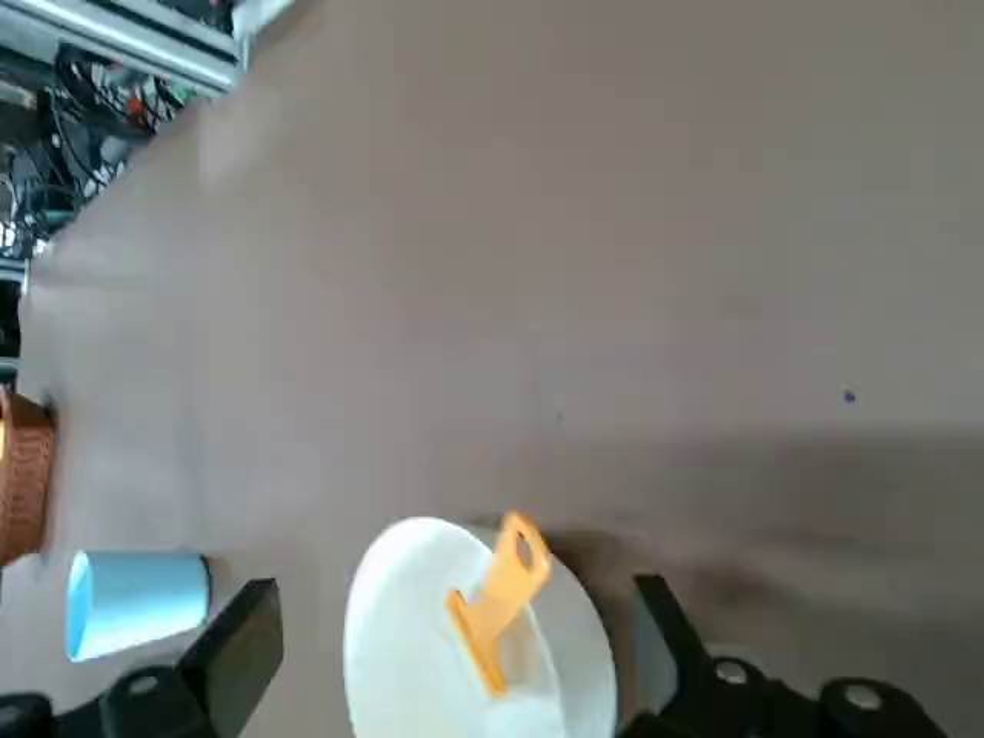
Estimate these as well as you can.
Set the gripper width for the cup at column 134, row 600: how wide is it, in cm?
The cup at column 134, row 600: about 6.8cm.
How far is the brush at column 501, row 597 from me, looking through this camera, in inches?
Looks like 7.9in.
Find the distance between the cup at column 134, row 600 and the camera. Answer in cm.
42.6cm or so.
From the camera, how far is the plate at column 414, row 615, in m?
It's roughly 0.245m from the lens.
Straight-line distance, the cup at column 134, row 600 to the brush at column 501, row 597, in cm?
35.6cm
